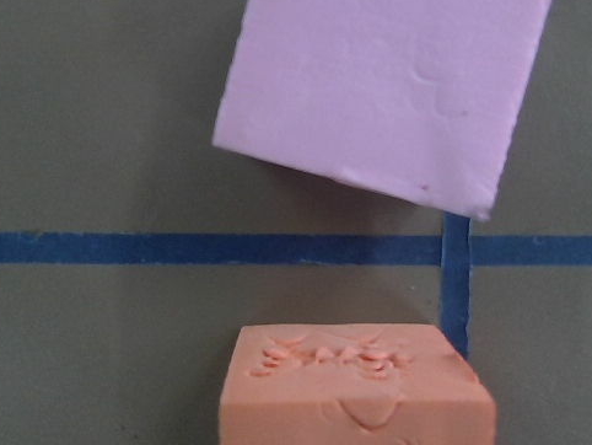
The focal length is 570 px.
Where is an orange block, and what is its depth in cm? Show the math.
Position in the image: (322, 400)
Opposite edges: (221, 399), (491, 399)
Span in pixels = 491 - 221 = 270 px
Actual span ~ 5.9 cm
Depth = focal length * actual span / span in pixels = 570 * 5.9 / 270 = 12.5 cm
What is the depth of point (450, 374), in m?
0.14
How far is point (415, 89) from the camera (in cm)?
12.0
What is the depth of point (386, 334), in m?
0.17
